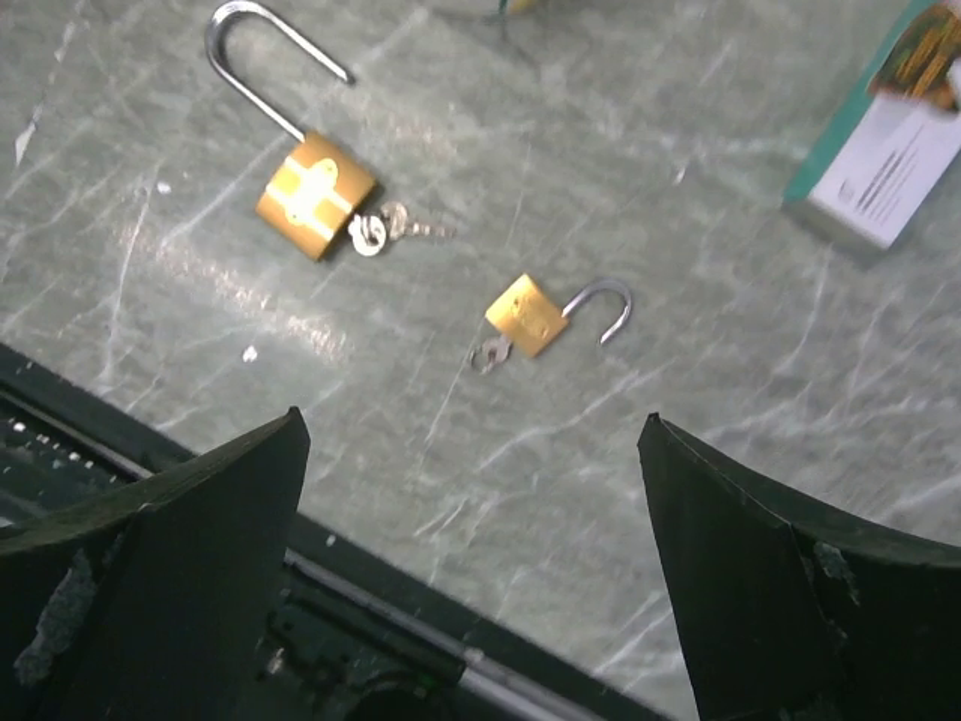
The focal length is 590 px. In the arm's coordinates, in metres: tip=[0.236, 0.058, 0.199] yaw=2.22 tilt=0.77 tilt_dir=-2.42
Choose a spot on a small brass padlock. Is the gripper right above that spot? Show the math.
Small brass padlock: at (530, 314)
Going straight down, the gripper lands at: (507, 352)
Gap right in the image ≈ 0.013 m
Gap up in the image ≈ 0.023 m
Image right, in the arm's axes = (cos(yaw), sin(yaw)) = (cos(2.22), sin(2.22)) = (-0.605, 0.797)
Image up, in the arm's axes = (-sin(yaw), cos(yaw)) = (-0.797, -0.605)
Move = gap right · image right + gap up · image up = 0.013 · (-0.605, 0.797) + 0.023 · (-0.797, -0.605) = (-0.026, -0.004) m
New position = tip + move = (0.236, 0.058) + (-0.026, -0.004) = (0.210, 0.054) m
Distance to move = √((-0.026)² + (-0.004)²) = 0.026 m
Lined up (within 0.02 m)? 0.026 ≥ 0.02, so no
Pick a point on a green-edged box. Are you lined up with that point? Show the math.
Green-edged box: at (886, 144)
Going straight down, the gripper lands at: (507, 352)
Gap right in the image ≈ 0.178 m
Gap up in the image ≈ 0.104 m
Image right, in the arm's axes = (cos(yaw), sin(yaw)) = (cos(2.22), sin(2.22)) = (-0.605, 0.797)
Image up, in the arm's axes = (-sin(yaw), cos(yaw)) = (-0.797, -0.605)
Move = gap right · image right + gap up · image up = 0.178 · (-0.605, 0.797) + 0.104 · (-0.797, -0.605) = (-0.191, 0.079) m
New position = tip + move = (0.236, 0.058) + (-0.191, 0.079) = (0.045, 0.137) m
Distance to move = √((-0.191)² + 0.079²) = 0.207 m
Lined up (within 0.02 m)? 0.207 ≥ 0.02, so no
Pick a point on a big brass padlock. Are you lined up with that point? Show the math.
Big brass padlock: at (316, 193)
Going straight down, the gripper lands at: (507, 352)
Gap right in the image ≈ -0.102 m
Gap up in the image ≈ 0.087 m
Image right, in the arm's axes = (cos(yaw), sin(yaw)) = (cos(2.22), sin(2.22)) = (-0.605, 0.797)
Image up, in the arm's axes = (-sin(yaw), cos(yaw)) = (-0.797, -0.605)
Move = gap right · image right + gap up · image up = -0.102 · (-0.605, 0.797) + 0.087 · (-0.797, -0.605) = (-0.008, -0.134) m
New position = tip + move = (0.236, 0.058) + (-0.008, -0.134) = (0.228, -0.076) m
Distance to move = √((-0.008)² + (-0.134)²) = 0.134 m
Lined up (within 0.02 m)? 0.134 ≥ 0.02, so no
